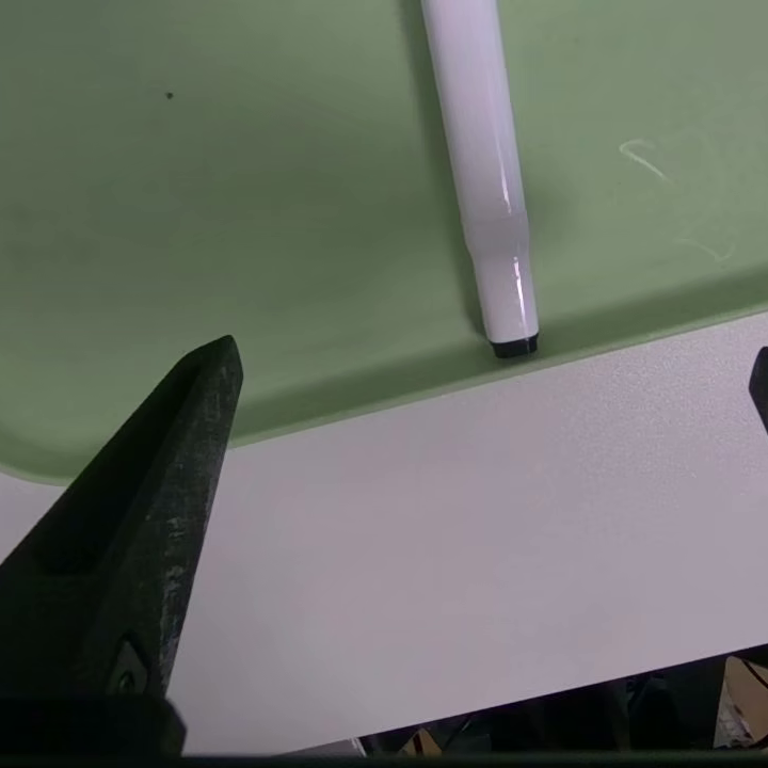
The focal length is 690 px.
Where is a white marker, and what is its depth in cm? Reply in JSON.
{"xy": [467, 65], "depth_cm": 14.4}
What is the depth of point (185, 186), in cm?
16.6
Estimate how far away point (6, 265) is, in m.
0.172
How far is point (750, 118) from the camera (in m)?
0.167
